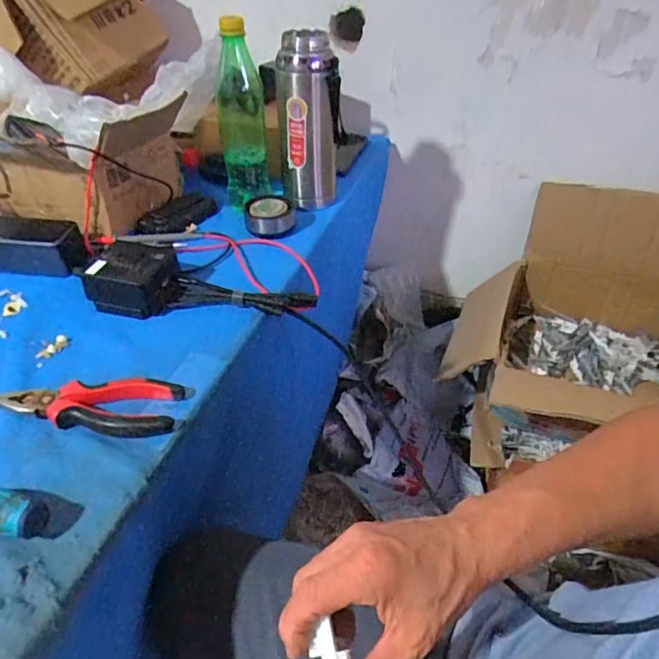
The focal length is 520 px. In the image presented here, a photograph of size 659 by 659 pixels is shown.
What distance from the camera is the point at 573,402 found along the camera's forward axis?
2.263 ft

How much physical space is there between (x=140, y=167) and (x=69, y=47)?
0.30 metres

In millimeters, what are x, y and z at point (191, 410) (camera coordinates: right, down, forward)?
(-123, 73, 463)

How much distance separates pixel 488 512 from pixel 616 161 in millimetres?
870

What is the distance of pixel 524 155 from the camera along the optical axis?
95.0 cm

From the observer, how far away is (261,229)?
0.68 m

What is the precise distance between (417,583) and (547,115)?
2.776ft

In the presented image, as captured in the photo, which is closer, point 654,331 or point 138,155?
point 138,155

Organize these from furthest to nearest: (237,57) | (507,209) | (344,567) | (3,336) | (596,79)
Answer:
1. (507,209)
2. (596,79)
3. (237,57)
4. (3,336)
5. (344,567)

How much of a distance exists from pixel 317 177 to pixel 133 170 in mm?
241

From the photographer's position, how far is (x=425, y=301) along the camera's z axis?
112.4cm

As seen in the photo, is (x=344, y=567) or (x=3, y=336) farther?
(x=3, y=336)

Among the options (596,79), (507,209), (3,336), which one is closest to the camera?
(3,336)

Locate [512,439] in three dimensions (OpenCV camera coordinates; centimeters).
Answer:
(32.8, 19.8, 91.4)

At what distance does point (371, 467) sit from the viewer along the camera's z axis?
3.652 ft

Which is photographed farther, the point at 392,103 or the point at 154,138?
the point at 392,103

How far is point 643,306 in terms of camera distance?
951 mm

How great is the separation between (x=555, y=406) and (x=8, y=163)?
30.06 inches

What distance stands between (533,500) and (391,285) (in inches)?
30.91

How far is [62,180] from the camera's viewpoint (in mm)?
641

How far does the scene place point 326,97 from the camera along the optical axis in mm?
664

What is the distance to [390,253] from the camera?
1.13 m

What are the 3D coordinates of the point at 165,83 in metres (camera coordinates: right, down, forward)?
(-0.192, -0.288, 0.611)
